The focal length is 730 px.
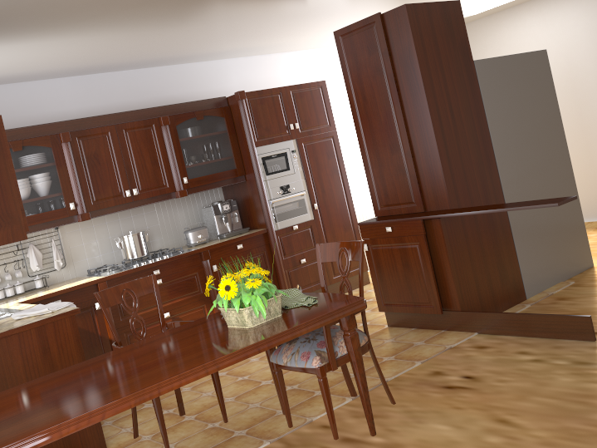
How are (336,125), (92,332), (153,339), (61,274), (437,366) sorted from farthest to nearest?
(336,125), (61,274), (92,332), (437,366), (153,339)

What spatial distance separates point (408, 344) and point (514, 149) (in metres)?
1.65

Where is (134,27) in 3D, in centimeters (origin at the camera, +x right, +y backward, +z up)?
(-109, -484, 130)

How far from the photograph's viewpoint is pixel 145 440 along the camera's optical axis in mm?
4252

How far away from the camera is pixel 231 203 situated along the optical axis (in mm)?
6568

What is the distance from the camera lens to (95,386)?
2568mm

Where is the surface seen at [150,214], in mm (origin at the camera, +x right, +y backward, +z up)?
(-1296, -6496, 92)

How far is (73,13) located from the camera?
414 centimetres

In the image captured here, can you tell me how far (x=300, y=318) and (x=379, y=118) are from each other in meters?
2.61

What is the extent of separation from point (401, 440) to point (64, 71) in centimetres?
403

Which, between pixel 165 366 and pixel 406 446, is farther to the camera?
pixel 406 446

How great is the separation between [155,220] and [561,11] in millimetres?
4648

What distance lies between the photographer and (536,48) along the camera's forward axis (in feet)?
25.5

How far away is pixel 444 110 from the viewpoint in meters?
4.89

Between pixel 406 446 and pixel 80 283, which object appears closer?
pixel 406 446

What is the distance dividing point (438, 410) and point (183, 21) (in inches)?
119

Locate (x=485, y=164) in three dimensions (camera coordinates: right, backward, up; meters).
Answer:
(1.31, -5.09, 0.41)

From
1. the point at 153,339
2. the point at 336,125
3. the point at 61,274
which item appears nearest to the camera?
the point at 153,339

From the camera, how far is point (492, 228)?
5093 millimetres

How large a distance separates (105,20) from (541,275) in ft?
11.5

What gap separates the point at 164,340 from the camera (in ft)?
10.0

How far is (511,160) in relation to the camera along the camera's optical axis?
5280mm
